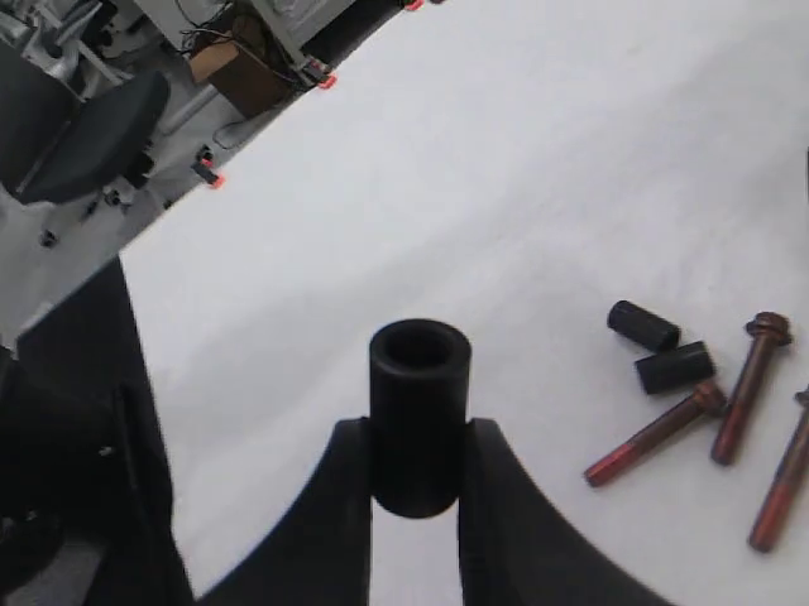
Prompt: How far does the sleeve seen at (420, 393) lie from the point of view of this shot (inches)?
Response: 4.0 inches

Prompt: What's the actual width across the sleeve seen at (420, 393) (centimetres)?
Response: 1.7 centimetres

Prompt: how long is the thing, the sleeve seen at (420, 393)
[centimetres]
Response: 3.6 centimetres

